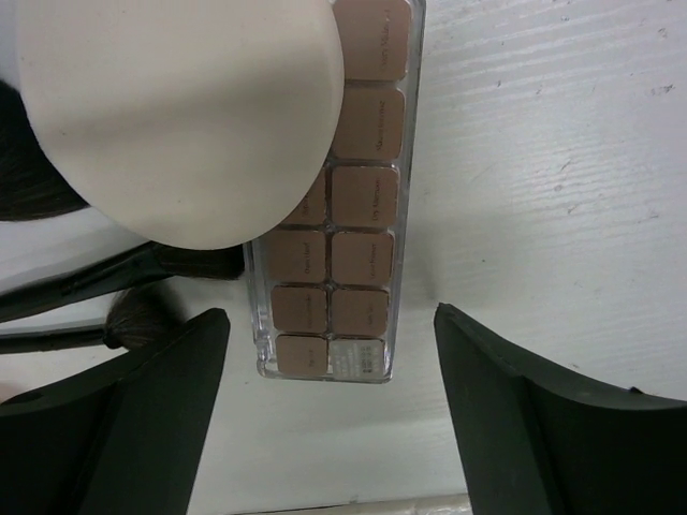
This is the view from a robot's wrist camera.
If the round white puff at <183, 107> were stacked directly on top of the eyeshadow palette at <360, 215>, which way would the round white puff at <183, 107> have to shift sideways in the image: right or left?
Answer:
right
After applying np.flipud to the image, which would appear higher, the eyeshadow palette at <360, 215> or the round white puff at <183, 107>?
Answer:
the eyeshadow palette
After a horizontal mirror of the image, is the eyeshadow palette at <360, 215> found to the left or right of the round white puff at <183, 107>?
Answer:
left
